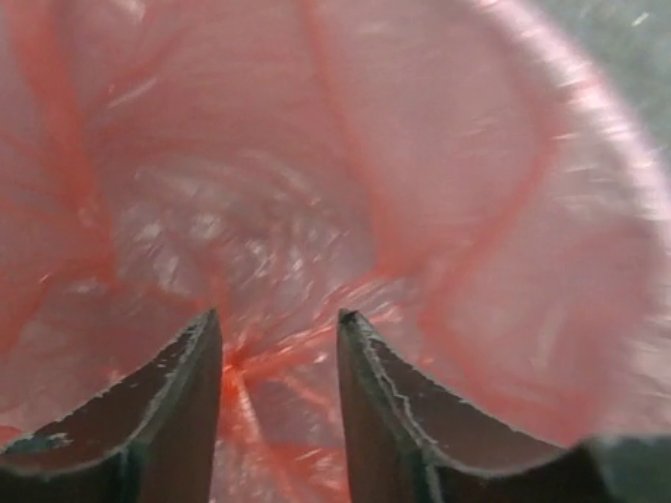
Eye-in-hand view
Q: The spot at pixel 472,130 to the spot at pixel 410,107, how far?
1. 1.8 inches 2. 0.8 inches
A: 2
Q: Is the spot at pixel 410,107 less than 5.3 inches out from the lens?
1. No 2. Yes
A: 1
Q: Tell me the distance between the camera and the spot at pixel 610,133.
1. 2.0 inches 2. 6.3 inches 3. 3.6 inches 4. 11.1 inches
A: 2
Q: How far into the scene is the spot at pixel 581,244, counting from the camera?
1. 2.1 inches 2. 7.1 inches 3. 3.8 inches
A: 2
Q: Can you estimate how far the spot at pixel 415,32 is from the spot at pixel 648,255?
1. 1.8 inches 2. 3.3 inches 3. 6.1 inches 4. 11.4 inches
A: 2
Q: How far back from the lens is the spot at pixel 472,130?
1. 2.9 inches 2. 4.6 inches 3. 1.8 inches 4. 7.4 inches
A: 4
